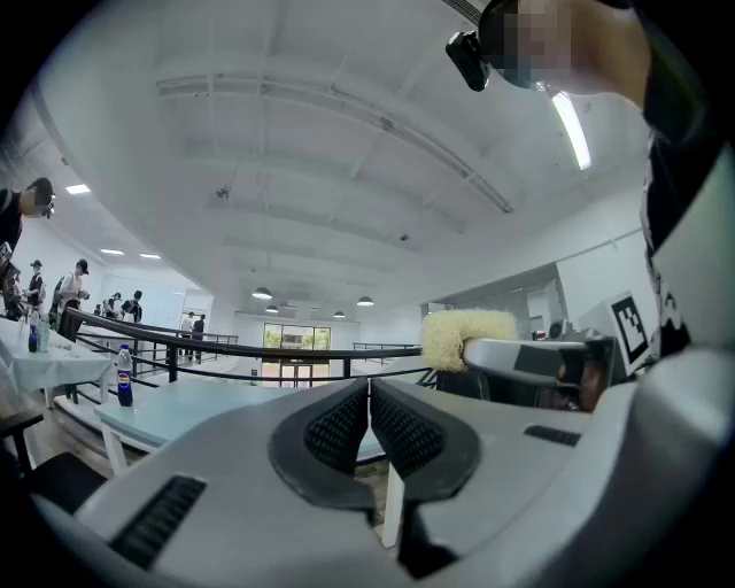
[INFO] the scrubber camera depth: 0.14 m.
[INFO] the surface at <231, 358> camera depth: 6.14 m.
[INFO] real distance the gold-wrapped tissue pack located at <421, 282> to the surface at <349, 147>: Can't see any gold-wrapped tissue pack.
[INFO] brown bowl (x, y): No brown bowl in view.
